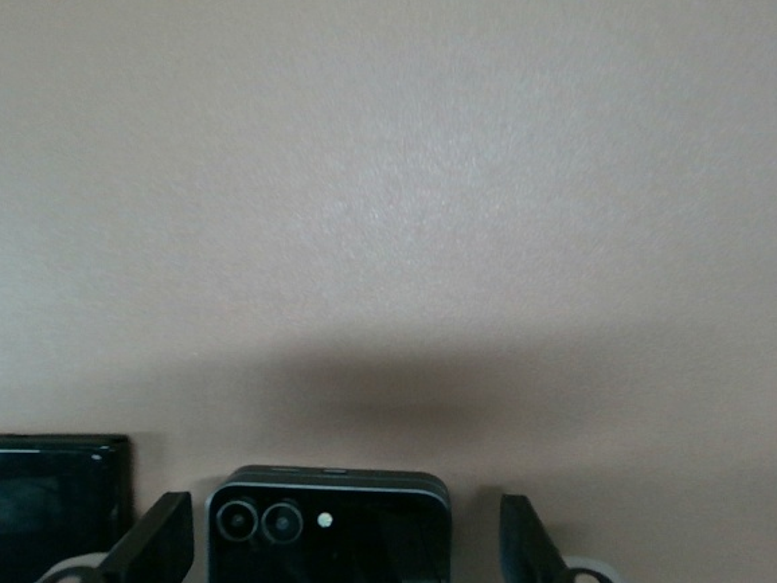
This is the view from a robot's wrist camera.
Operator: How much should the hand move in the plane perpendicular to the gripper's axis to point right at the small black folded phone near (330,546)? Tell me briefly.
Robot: Slide 4 millimetres to the left and 4 millimetres down.
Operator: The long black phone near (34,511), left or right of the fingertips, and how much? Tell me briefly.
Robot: About 96 millimetres to the left, I think.
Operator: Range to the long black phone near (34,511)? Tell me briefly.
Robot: I'd say 159 millimetres.
